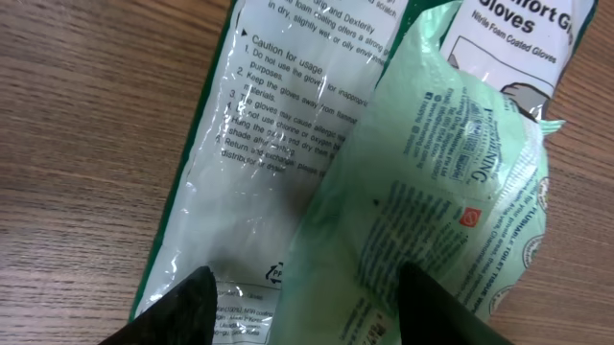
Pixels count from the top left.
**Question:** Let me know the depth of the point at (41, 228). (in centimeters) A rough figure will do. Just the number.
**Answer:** 10

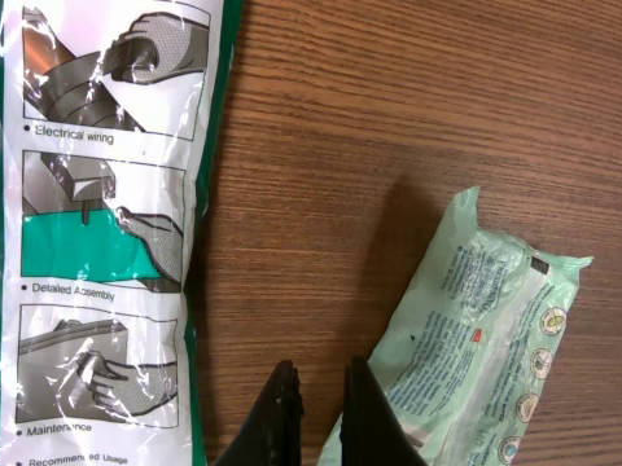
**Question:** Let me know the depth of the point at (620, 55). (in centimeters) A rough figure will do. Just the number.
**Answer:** 19

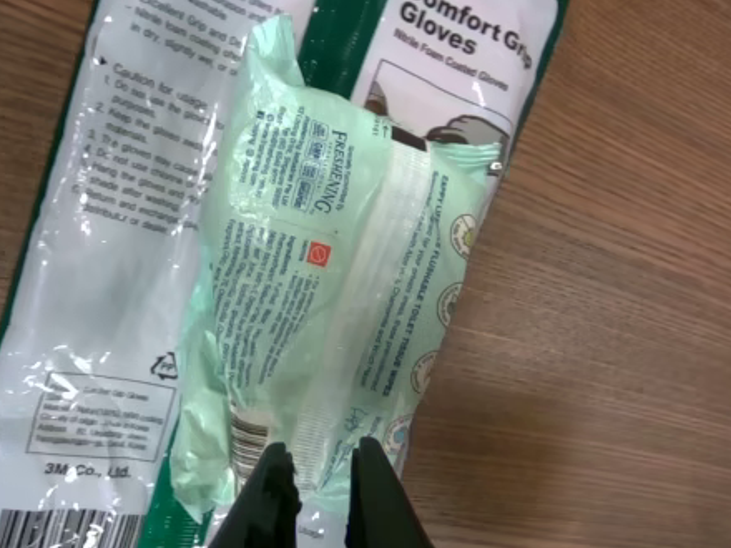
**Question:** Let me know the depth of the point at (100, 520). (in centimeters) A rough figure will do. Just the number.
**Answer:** 14

